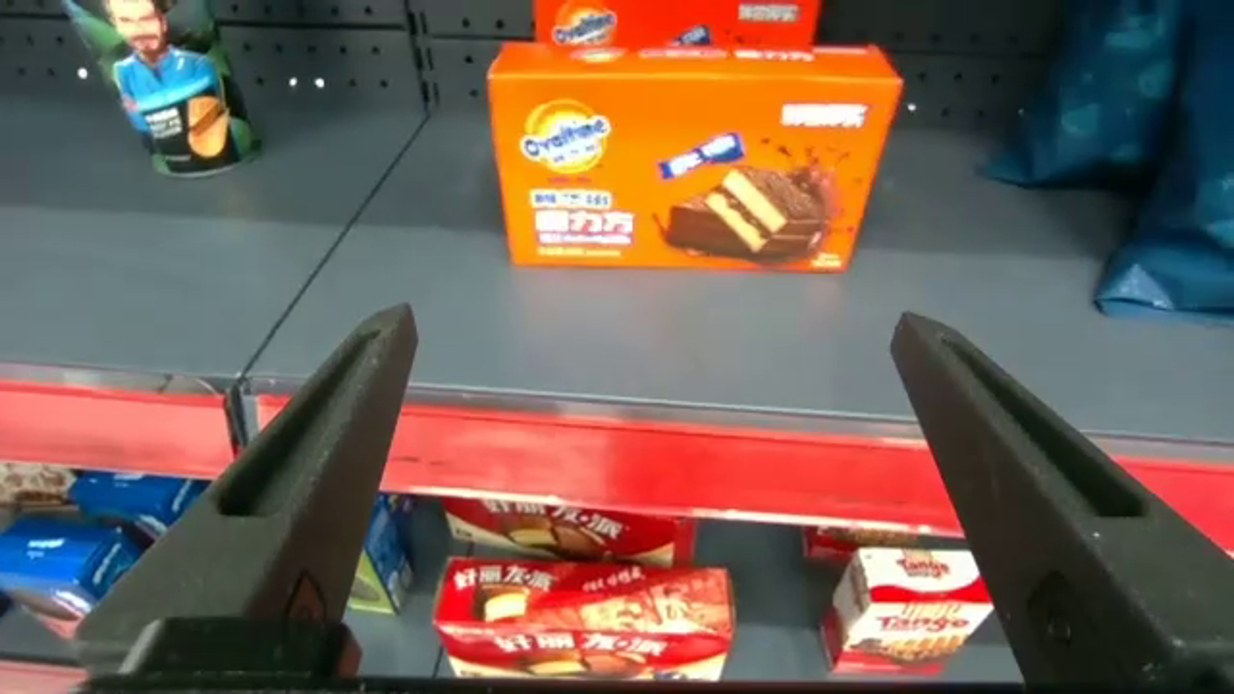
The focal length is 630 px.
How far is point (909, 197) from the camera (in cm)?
39.8
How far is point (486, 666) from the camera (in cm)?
54.9
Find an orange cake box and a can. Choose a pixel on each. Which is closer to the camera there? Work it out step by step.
Orange cake box: pixel (689, 157), depth: about 30.0 cm
Can: pixel (174, 87), depth: about 36.6 cm
Compare the depths: 30.0 < 36.6
Closer: orange cake box
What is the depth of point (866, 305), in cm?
31.5
